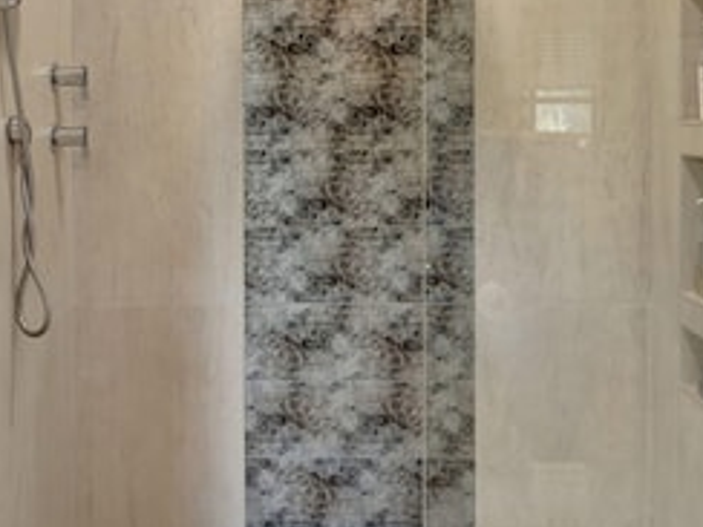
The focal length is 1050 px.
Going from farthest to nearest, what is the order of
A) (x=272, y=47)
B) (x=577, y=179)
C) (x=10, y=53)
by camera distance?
(x=272, y=47), (x=10, y=53), (x=577, y=179)

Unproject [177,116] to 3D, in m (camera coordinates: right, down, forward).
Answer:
(-0.46, -0.39, 2.75)

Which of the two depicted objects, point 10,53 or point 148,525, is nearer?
point 10,53

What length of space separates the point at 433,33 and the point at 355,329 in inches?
45.9

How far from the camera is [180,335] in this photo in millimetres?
2831

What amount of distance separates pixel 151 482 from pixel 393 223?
3.12 ft

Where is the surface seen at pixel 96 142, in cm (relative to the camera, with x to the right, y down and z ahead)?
(-68, -32, 274)

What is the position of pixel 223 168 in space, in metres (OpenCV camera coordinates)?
(-0.34, -0.26, 2.77)

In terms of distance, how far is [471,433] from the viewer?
6.21 ft

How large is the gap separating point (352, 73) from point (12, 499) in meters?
1.33

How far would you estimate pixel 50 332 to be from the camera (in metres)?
2.63

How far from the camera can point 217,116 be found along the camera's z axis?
2.75 meters

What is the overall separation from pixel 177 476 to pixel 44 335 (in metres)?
0.57

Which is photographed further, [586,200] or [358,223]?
[358,223]

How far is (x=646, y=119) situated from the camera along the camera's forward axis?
1784 mm

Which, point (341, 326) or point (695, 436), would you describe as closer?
point (695, 436)

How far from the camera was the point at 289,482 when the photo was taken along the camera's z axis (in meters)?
2.88

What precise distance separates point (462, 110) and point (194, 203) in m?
1.15

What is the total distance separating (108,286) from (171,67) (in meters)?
0.61

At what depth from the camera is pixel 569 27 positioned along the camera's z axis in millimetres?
1750

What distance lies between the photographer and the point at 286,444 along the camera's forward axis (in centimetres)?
287

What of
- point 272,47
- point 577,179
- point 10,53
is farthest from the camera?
point 272,47

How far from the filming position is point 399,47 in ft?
8.99
